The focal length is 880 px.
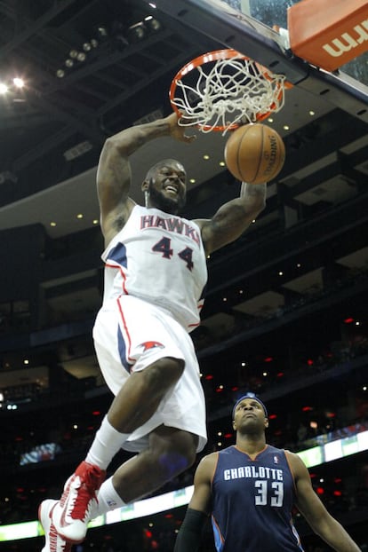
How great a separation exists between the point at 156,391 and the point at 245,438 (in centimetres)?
141

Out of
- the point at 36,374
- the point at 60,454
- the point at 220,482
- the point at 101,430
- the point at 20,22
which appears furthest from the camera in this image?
the point at 36,374

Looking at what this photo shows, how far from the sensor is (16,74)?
80.2 feet

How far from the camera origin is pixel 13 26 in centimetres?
2358

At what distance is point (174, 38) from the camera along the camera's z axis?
23891 millimetres

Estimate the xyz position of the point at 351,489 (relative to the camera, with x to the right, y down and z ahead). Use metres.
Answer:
(4.78, 6.10, 25.05)

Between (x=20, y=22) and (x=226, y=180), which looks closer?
(x=20, y=22)

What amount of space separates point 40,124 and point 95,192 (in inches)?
131

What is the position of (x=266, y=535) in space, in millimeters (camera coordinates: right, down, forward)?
(429, 1357, 4578)

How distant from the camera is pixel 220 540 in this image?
468 centimetres

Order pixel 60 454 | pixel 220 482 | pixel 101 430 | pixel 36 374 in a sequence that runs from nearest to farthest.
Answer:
pixel 101 430 < pixel 220 482 < pixel 60 454 < pixel 36 374

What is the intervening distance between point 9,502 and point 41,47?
1454 centimetres

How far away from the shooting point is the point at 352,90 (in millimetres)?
5637

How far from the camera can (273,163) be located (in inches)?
192

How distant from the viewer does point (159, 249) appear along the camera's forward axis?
4.43m

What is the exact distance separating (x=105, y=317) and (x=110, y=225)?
56 centimetres

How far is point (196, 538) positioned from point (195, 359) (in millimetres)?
1089

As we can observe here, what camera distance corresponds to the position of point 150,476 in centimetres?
398

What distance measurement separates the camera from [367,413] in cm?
2566

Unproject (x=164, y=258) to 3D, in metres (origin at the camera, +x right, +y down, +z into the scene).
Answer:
(-0.10, -0.09, 4.41)

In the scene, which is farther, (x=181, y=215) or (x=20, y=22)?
(x=181, y=215)

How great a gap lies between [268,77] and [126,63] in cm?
2028

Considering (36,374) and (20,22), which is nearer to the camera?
(20,22)
